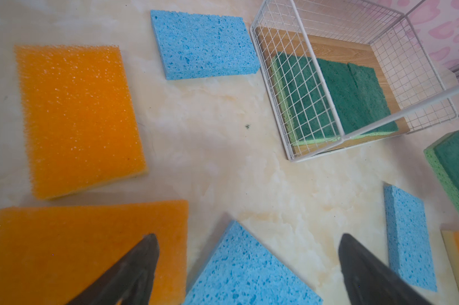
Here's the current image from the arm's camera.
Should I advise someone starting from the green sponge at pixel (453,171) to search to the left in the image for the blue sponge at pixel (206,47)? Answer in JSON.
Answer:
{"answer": "yes"}
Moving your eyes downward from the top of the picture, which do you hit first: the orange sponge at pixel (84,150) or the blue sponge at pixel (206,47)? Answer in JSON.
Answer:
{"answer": "the blue sponge"}
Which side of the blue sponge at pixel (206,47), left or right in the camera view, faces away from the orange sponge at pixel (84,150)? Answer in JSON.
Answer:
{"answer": "right"}
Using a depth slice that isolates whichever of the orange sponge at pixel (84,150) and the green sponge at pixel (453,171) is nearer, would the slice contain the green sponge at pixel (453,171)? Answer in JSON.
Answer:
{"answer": "no"}
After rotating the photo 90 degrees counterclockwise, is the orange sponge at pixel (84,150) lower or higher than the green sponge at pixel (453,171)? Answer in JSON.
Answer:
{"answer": "lower"}
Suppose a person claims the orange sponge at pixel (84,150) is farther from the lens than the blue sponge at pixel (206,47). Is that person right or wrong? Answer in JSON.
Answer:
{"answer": "wrong"}
